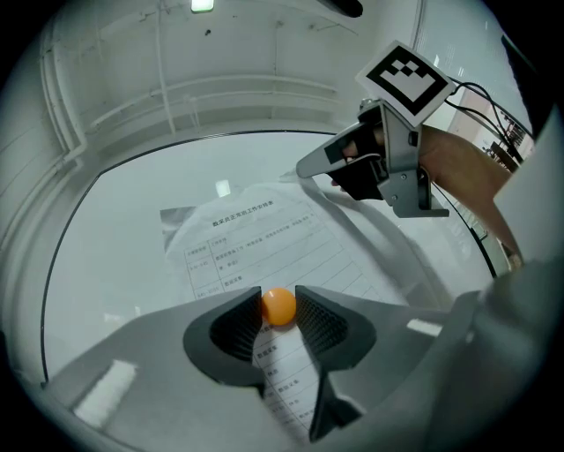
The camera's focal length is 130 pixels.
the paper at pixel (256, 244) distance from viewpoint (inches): 5.4
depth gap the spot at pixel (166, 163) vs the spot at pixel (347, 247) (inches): 2.9
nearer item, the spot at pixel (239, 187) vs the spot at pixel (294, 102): spot at pixel (239, 187)
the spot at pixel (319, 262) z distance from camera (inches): 5.1
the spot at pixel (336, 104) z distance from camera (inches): 66.2
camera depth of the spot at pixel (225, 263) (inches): 4.8
